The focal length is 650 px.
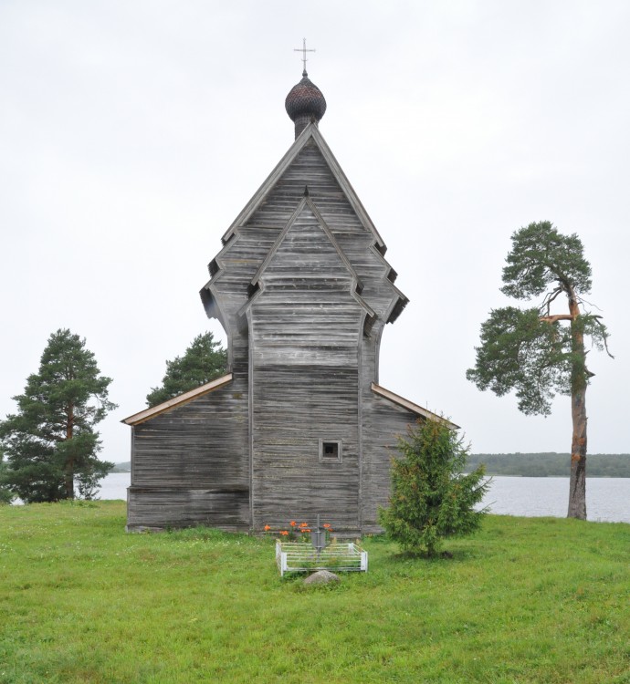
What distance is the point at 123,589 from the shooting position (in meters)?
12.8

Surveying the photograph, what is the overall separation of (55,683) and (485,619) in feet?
20.3

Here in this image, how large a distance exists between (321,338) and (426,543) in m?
7.34

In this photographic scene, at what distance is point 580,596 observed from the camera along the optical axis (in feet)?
34.8

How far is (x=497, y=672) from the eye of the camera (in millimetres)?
8227

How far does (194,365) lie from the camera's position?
1871 inches

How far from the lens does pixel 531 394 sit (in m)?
25.6

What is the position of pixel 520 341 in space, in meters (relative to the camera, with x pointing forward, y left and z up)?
(25.31, -8.01, 0.02)

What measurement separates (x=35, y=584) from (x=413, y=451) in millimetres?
8849

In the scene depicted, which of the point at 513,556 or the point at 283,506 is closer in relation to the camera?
the point at 513,556

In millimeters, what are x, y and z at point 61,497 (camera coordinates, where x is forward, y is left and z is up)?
(41281, 16078, -9879)

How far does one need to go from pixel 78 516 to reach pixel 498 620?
68.9ft

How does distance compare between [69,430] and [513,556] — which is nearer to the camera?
[513,556]

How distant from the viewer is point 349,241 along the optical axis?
75.4ft

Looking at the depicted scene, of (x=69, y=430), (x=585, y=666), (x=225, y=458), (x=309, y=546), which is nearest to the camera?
(x=585, y=666)

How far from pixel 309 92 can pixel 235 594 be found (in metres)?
20.0

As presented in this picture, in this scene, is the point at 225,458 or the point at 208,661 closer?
the point at 208,661

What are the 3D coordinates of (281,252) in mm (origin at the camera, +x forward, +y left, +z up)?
(20453, 1048, 2828)

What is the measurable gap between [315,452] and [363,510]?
7.96ft

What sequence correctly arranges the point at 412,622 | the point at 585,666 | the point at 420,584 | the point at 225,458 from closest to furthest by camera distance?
the point at 585,666
the point at 412,622
the point at 420,584
the point at 225,458

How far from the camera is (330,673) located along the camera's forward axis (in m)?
8.48

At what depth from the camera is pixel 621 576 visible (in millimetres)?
11562

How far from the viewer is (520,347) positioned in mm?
25641
